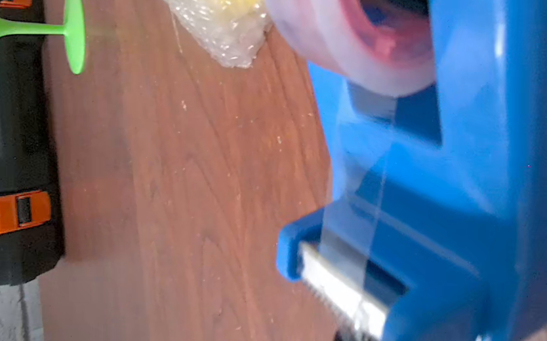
Give me the depth of the spot at (260,80). Give it in cm. Tell me briefly.
It's 17.5 cm away.

Which object, the spot at (199,150) or the spot at (64,58), has more distance to the camera? Tell me briefly.
The farther one is the spot at (64,58).

Need to know how much deeper the spot at (214,313) is than the spot at (496,173). Give it in cm. Tell me briefly.
Approximately 18.4 cm.

How far from the camera would you say the spot at (155,103) is (cm)? Tell me briefly.
27.8 cm.

The spot at (143,153) is how far from the camera (cm)? Tell me briefly.
It's 30.6 cm away.

So how far is the spot at (496,173) from the spot at (199,150) (cm)? Tell me briefly.
They're about 18.6 cm apart.

